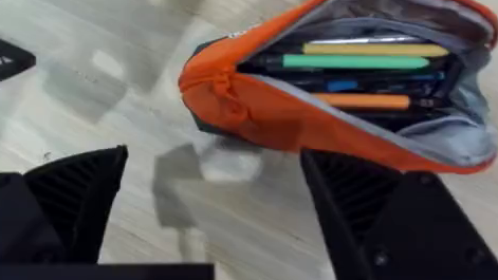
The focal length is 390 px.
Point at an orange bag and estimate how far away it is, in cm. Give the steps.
Pixel: (245, 106)
Edge pixels: (209, 42), (477, 86)
Size in the image = √((477 - 209)² + (86 - 42)²) = 272 px
Actual size ≈ 19.8 cm
Distance from the camera = focal length × actual size / size in the image = 390 × 19.8 / 272 = 28.4 cm
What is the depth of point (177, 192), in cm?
34.9
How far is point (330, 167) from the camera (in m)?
0.16
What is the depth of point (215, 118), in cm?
29.9
